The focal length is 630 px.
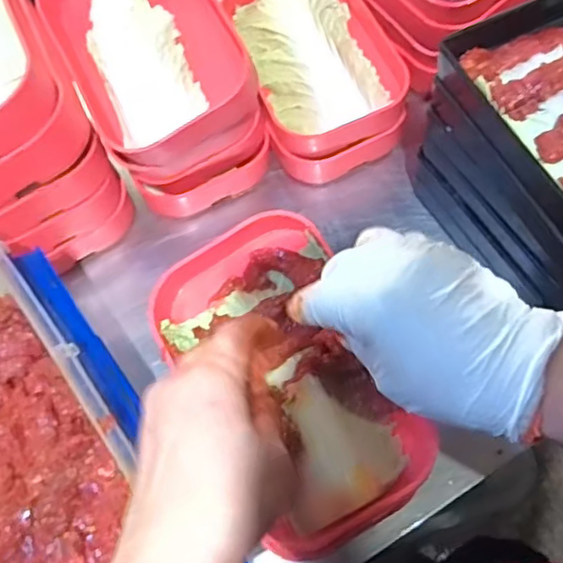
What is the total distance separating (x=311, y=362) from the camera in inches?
15.21

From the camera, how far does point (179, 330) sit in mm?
418

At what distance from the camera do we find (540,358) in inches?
10.20

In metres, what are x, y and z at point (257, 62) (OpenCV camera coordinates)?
(-0.021, -0.195, 0.550)

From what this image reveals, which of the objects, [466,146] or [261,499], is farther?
[466,146]

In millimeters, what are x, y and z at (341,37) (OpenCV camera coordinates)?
(54, -218, 549)

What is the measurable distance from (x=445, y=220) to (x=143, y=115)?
0.254 meters

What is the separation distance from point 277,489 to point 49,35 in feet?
1.238

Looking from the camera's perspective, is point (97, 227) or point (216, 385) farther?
point (97, 227)

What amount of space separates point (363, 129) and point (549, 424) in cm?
32.6

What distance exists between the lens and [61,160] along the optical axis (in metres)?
0.436

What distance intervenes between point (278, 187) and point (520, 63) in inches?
9.40

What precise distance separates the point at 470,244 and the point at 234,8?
31.4cm

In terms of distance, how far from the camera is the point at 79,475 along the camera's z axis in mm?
434

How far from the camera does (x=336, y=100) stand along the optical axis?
52.1 centimetres

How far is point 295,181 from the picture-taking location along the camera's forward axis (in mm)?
567

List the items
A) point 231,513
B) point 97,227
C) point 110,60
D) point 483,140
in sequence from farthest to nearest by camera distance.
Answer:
point 97,227, point 110,60, point 483,140, point 231,513

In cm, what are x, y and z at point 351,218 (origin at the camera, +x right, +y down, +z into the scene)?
(6.1, -5.6, 54.3)

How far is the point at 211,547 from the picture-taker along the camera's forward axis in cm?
24.5

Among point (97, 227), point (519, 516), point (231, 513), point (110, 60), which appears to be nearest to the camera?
point (231, 513)

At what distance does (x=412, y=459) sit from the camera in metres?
0.383

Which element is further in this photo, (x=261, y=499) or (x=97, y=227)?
(x=97, y=227)

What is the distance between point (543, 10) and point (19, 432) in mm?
475
